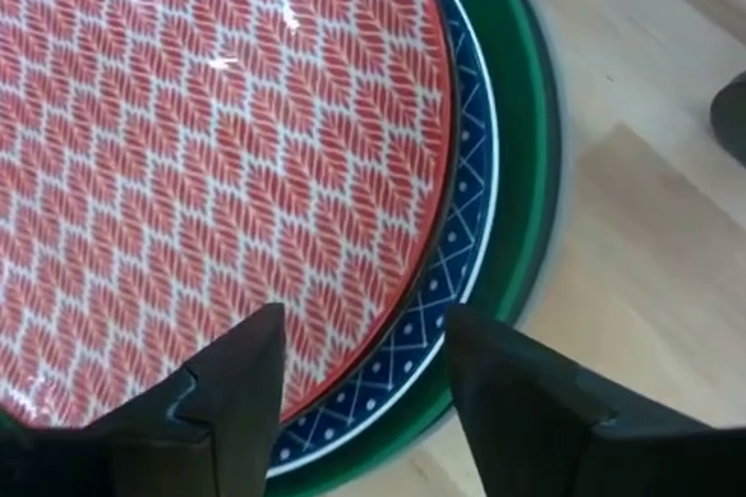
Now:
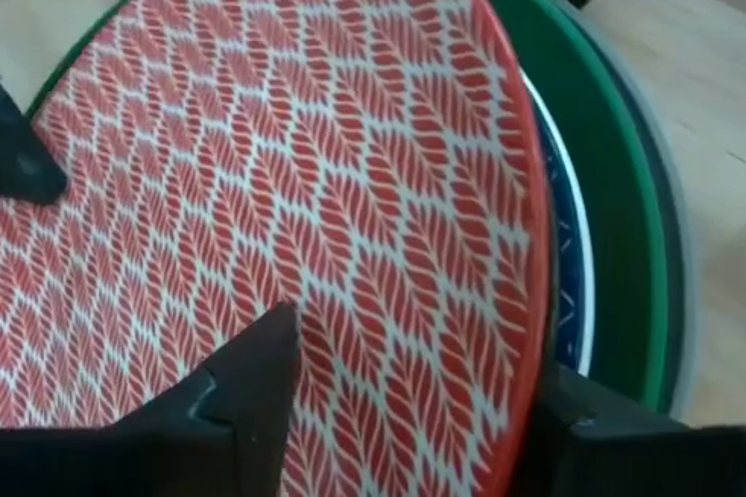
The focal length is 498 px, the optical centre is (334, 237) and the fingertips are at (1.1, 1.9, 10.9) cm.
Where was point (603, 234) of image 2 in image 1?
[506, 131]
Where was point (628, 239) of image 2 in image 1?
[524, 134]
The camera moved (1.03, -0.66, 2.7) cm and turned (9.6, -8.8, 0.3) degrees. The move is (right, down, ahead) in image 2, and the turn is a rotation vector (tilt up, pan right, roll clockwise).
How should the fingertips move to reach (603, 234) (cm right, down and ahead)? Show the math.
In image 1: (506, 131)
Lens distortion: small, but the parallax is too slight for a reliable depth
Depth ≈ 11.0 cm
Right of the camera = (x - centre x) * depth / focal length = (603 - 334) * 11.0 / 498 = 5.9 cm
Down from the camera = (y - centre y) * depth / focal length = (234 - 237) * 11.0 / 498 = -0.1 cm
From the fingertips = (right, down, depth) - fingertips = (5.9, -0.1, 11.0) - (1.1, 1.9, 10.9) = (4.8, -2.0, 0.1) cm
Between the fingers? maybe
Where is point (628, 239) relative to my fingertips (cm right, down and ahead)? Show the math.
In image 1: (524, 134)
Lens distortion: small, but the parallax is too slight for a reliable depth
Depth ≈ 10.8 cm
Right of the camera = (x - centre x) * depth / focal length = (628 - 334) * 10.8 / 498 = 6.4 cm
Down from the camera = (y - centre y) * depth / focal length = (239 - 237) * 10.8 / 498 = 0.0 cm
From the fingertips = (right, down, depth) - fingertips = (6.4, 0.0, 10.8) - (1.1, 1.9, 10.9) = (5.3, -1.9, -0.1) cm
Between the fingers? no
